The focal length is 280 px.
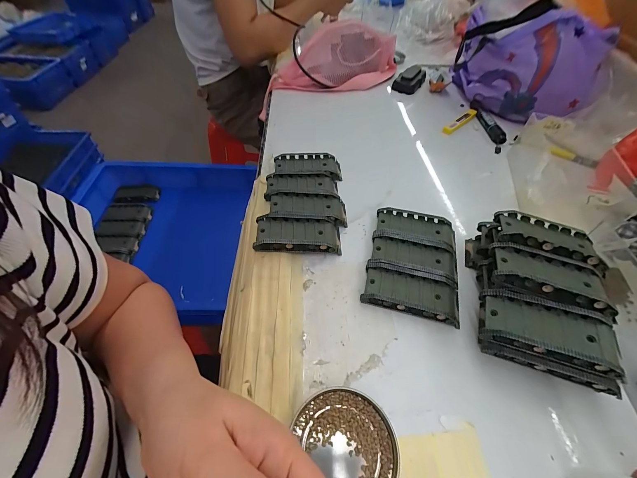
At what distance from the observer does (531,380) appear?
242 mm

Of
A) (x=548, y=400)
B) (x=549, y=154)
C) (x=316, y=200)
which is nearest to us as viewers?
(x=548, y=400)

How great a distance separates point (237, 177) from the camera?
67.6 centimetres

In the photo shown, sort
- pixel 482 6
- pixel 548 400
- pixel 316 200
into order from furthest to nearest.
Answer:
pixel 482 6
pixel 316 200
pixel 548 400

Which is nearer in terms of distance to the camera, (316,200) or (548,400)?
(548,400)

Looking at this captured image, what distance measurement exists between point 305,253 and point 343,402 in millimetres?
153

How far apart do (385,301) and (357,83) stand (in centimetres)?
50.1

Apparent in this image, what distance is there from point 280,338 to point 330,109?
550 millimetres

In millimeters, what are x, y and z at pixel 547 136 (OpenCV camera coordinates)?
(357, -160, 429)

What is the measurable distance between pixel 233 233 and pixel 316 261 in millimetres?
564

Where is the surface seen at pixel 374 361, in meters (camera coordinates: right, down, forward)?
(0.050, 0.109, 0.247)

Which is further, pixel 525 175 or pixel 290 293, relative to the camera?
pixel 525 175

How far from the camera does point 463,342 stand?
263mm

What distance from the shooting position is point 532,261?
0.835ft

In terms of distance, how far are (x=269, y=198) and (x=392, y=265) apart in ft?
0.578

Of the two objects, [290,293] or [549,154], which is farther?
[549,154]

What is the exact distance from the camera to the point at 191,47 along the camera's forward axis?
32.12 inches

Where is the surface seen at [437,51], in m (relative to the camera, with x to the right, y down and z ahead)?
(0.321, -0.506, 0.744)

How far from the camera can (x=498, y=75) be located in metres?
0.518

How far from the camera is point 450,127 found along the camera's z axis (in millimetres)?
503

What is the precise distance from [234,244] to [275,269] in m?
0.587

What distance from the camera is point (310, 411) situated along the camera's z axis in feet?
0.720

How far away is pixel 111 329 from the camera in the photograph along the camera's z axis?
0.246 metres
